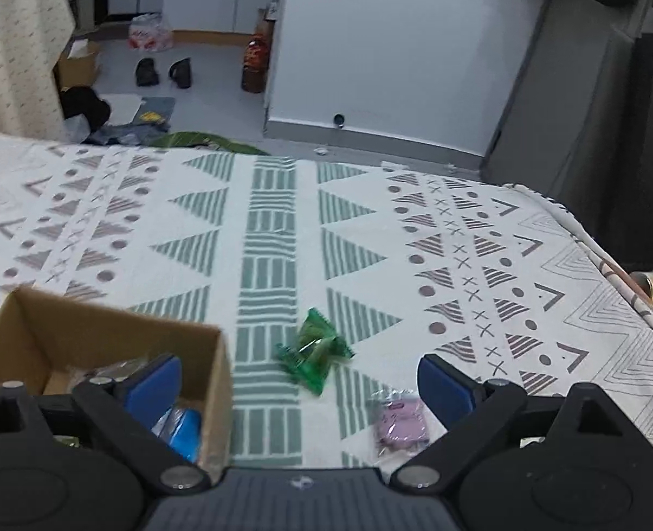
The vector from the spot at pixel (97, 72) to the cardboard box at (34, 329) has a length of 80.2 inches.
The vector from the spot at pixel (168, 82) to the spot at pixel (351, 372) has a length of 74.6 inches.
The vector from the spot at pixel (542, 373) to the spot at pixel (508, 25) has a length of 54.3 inches.
